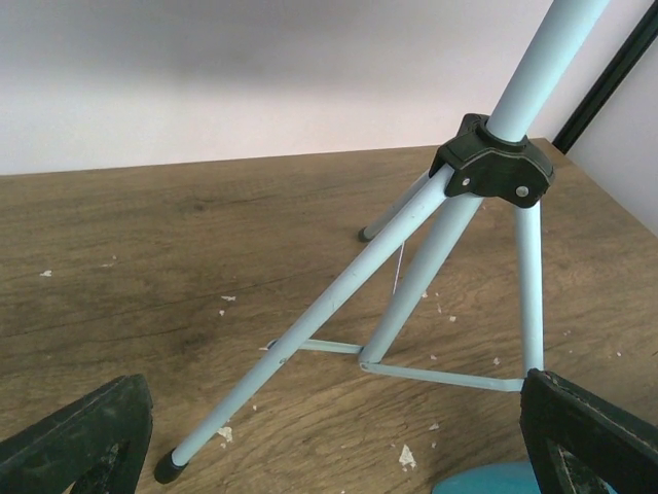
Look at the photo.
Which way should the camera pan to bring the pale blue tripod leg at <430, 196> to the middle of the frame: right or left?
A) right
B) left
Answer: A
Placing a thin print of this photo face up on a lightbox and looking down, which side would the stand leg at <528, 218> appear on: right or left?
A) right
B) left
Answer: A
When packing items in order from the camera's right side to its left side, would the gripper be packed after the pale blue tripod leg at <430, 196>?
A) yes
B) no
Answer: A
